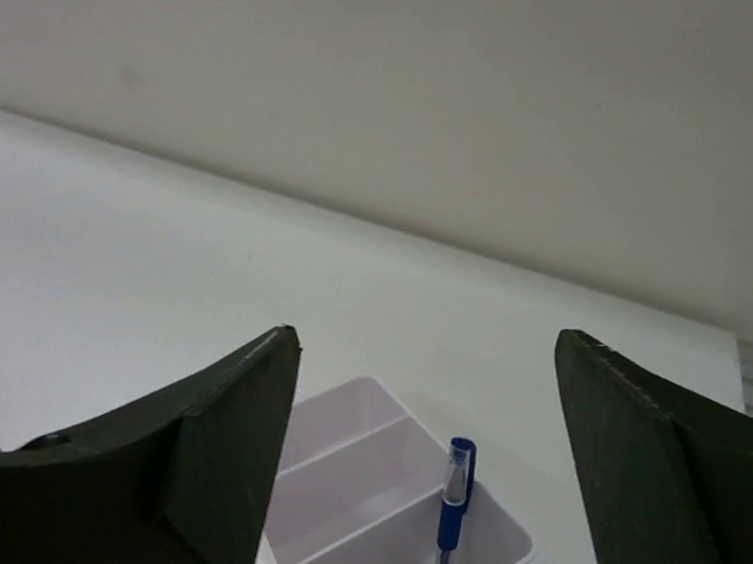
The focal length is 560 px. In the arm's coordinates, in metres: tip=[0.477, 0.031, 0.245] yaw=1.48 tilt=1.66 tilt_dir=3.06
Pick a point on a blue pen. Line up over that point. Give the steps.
Blue pen: at (461, 457)
Where the gripper would land: (384, 533)
Gap right in the picture ≈ 0.032 m
Gap up in the picture ≈ 0.029 m
Picture right, in the arm's axes = (cos(yaw), sin(yaw)) = (cos(1.48), sin(1.48)) = (0.091, 0.996)
Picture up, in the arm's axes = (-sin(yaw), cos(yaw)) = (-0.996, 0.091)
Move = gap right · picture right + gap up · picture up = 0.032 · (0.091, 0.996) + 0.029 · (-0.996, 0.091) = (-0.026, 0.035) m
New position = tip + move = (0.477, 0.031) + (-0.026, 0.035) = (0.451, 0.066) m
Length of the move = √((-0.026)² + 0.035²) = 0.044 m
Already lined up (within 0.02 m)? 0.044 ≥ 0.02, so no
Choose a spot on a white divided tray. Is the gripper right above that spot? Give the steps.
White divided tray: at (348, 427)
Where the gripper would land: (384, 533)
Gap right in the picture ≈ -0.022 m
Gap up in the picture ≈ 0.073 m
Picture right, in the arm's axes = (cos(yaw), sin(yaw)) = (cos(1.48), sin(1.48)) = (0.091, 0.996)
Picture up, in the arm's axes = (-sin(yaw), cos(yaw)) = (-0.996, 0.091)
Move = gap right · picture right + gap up · picture up = -0.022 · (0.091, 0.996) + 0.073 · (-0.996, 0.091) = (-0.075, -0.015) m
New position = tip + move = (0.477, 0.031) + (-0.075, -0.015) = (0.402, 0.016) m
Length of the move = √((-0.075)² + (-0.015)²) = 0.076 m
Lined up (within 0.02 m)? 0.076 ≥ 0.02, so no
